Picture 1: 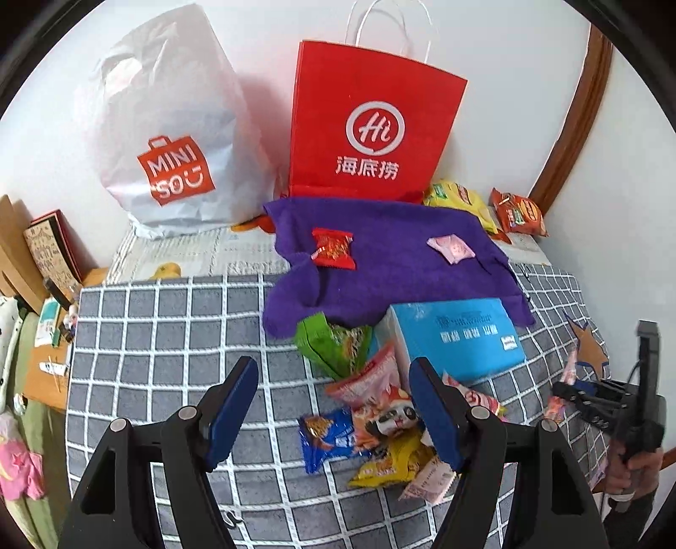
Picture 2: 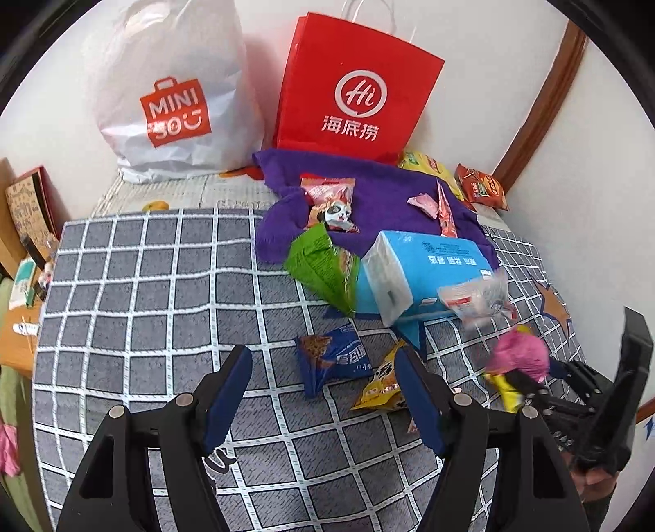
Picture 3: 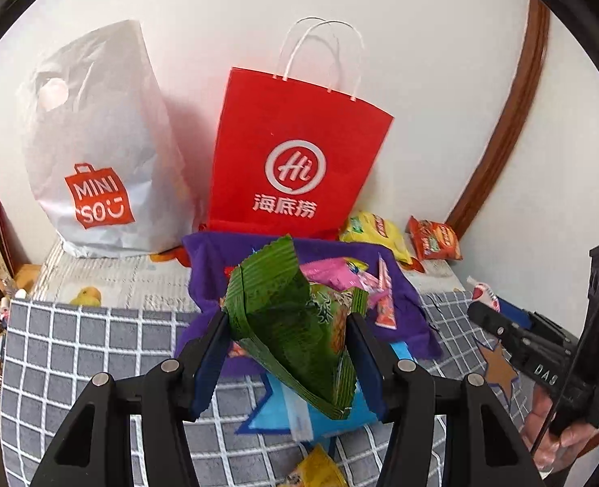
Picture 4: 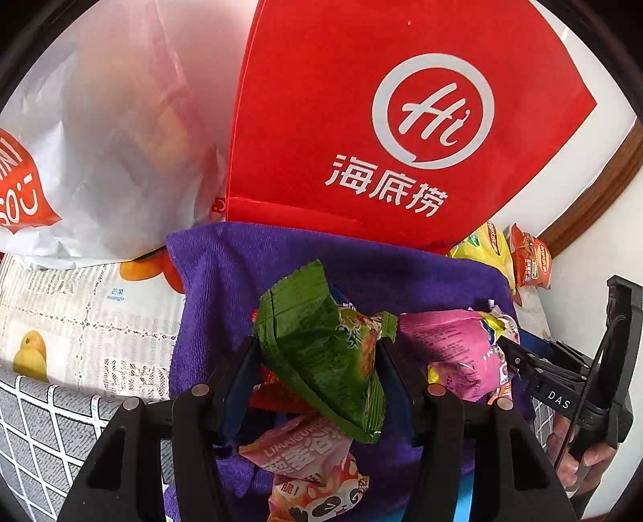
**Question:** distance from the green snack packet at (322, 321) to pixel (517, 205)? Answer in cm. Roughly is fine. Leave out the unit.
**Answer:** 48

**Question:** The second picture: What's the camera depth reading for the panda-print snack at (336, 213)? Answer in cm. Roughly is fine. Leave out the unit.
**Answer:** 27

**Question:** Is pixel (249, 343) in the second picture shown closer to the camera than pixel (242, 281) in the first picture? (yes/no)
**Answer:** Yes.

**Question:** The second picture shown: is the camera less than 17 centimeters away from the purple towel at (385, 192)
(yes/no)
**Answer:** No.

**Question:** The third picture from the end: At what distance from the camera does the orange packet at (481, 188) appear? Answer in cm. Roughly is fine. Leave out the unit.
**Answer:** 56

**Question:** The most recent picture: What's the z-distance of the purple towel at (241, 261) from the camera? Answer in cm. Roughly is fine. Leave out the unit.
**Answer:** 17

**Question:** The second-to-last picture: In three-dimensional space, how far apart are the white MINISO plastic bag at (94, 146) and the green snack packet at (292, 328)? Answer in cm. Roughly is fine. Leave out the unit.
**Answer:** 28

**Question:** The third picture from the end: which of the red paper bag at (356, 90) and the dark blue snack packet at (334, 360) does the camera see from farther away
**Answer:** red paper bag

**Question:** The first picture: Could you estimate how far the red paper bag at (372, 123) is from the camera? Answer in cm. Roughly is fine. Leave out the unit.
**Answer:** 31

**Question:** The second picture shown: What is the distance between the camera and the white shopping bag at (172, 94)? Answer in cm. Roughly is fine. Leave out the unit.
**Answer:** 21

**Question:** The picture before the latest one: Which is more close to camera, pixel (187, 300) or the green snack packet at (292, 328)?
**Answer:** green snack packet at (292, 328)

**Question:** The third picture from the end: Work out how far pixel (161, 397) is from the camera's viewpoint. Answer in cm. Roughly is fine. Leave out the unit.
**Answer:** 16

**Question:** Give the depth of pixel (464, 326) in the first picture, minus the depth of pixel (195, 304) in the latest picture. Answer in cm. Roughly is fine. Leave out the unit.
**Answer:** 10

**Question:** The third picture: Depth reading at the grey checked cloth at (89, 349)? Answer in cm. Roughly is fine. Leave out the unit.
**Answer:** 19

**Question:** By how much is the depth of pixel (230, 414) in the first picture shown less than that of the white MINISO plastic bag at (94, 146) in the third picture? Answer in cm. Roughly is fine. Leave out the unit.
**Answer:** 11

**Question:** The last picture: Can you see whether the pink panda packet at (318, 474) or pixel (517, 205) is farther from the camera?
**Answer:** pixel (517, 205)

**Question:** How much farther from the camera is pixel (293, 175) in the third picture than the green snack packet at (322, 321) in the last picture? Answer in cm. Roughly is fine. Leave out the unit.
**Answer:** 27

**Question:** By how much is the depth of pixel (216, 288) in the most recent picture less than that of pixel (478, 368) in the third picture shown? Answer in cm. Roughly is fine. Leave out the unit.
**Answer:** 19

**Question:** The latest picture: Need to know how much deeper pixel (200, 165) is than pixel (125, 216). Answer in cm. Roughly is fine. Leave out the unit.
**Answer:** 4

